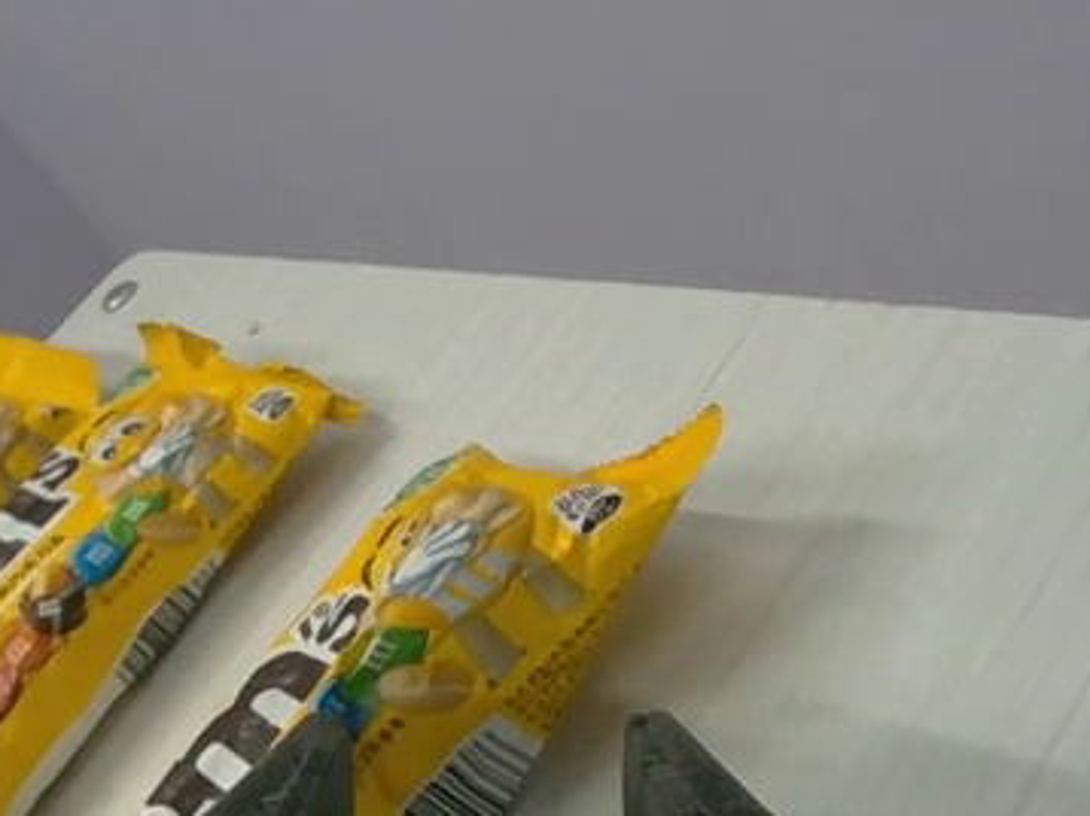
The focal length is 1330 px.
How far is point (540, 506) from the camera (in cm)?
17.3
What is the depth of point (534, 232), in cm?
45.2
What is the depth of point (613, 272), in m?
0.444
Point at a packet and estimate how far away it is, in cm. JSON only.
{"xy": [436, 643], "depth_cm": 16.6}
